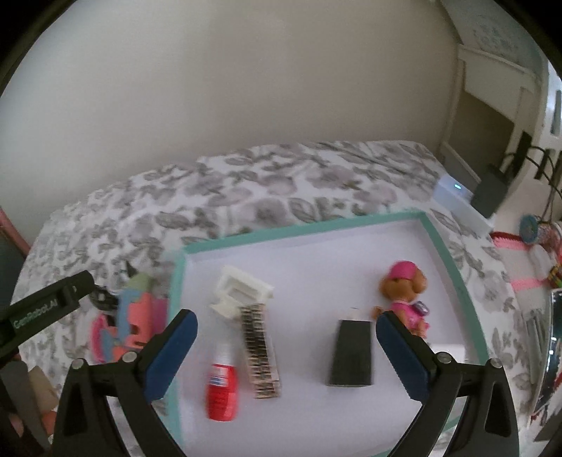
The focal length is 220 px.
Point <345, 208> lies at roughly 265 mm from the camera.
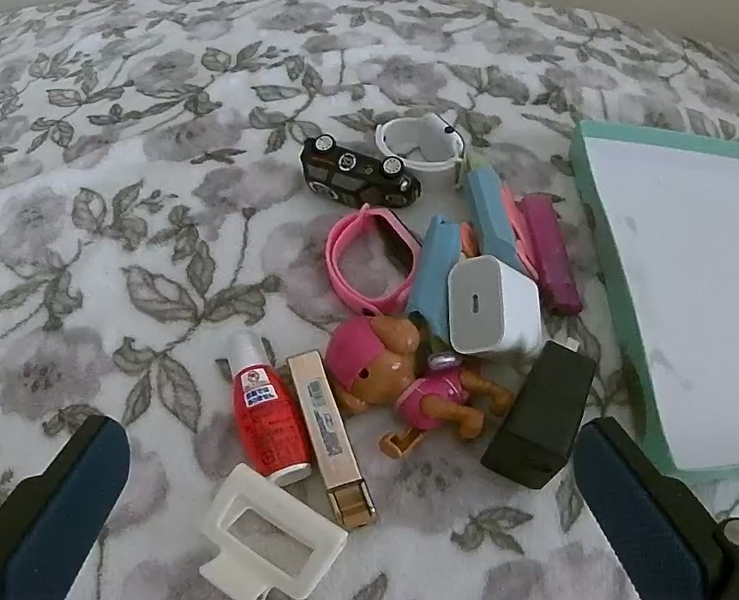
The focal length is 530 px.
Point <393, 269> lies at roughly 284 mm from the camera.
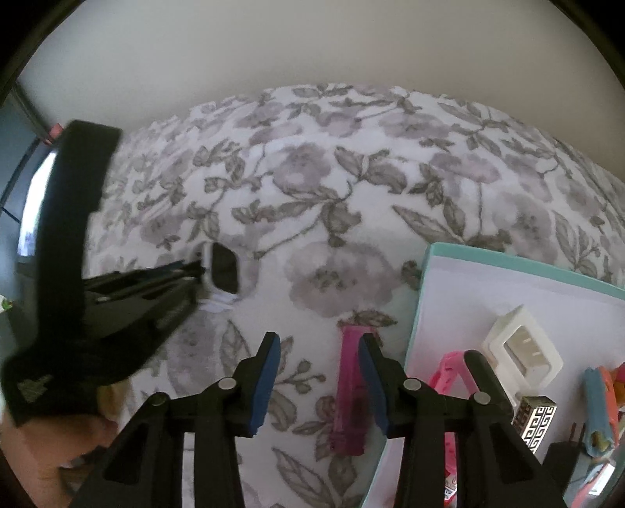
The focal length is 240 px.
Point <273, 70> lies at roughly 294 mm from the camera.
